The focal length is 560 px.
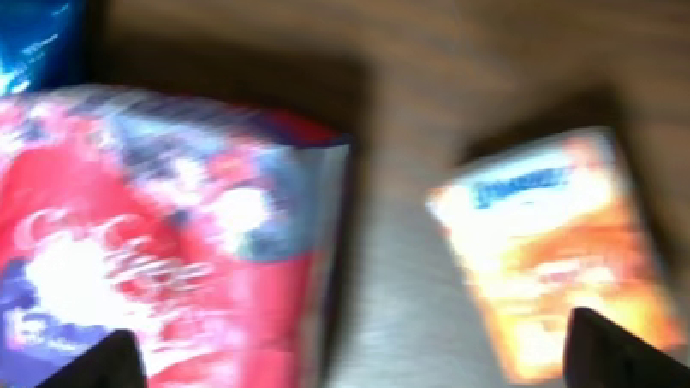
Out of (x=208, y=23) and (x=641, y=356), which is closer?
(x=641, y=356)

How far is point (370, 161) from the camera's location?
0.214 meters

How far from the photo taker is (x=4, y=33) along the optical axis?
21.5 cm

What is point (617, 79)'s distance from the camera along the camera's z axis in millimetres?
184

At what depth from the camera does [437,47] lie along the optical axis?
19.8cm

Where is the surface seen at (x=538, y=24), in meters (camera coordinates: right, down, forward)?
(0.066, -0.058, 0.187)

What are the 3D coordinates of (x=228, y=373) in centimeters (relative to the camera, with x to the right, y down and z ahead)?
(-3.7, 5.8, 18.1)

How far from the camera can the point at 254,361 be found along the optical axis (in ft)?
0.593

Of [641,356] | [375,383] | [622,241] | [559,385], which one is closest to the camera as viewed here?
[641,356]

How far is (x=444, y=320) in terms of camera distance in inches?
8.57

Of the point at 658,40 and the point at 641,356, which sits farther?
the point at 658,40

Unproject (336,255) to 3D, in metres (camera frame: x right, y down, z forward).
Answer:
(-0.004, 0.025, 0.225)

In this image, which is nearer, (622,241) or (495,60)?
(622,241)

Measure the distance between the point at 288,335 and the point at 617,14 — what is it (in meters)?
0.151

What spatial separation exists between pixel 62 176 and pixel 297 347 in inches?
3.88

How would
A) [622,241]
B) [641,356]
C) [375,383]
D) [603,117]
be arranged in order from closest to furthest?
[641,356]
[622,241]
[603,117]
[375,383]

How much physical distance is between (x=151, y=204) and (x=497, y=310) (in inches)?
4.57

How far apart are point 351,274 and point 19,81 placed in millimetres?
154

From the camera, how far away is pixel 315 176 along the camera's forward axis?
180 mm

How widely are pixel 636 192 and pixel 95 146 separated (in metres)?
0.183

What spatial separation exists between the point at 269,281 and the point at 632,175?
12.6cm

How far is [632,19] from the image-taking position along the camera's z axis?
17.9 centimetres

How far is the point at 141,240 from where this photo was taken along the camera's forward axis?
17.7 centimetres
